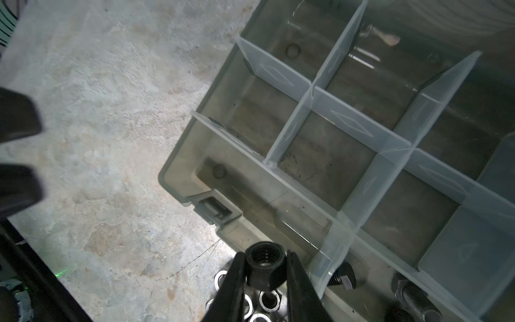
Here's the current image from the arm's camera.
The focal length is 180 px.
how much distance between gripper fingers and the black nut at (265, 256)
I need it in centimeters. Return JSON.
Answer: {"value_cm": 0.6}
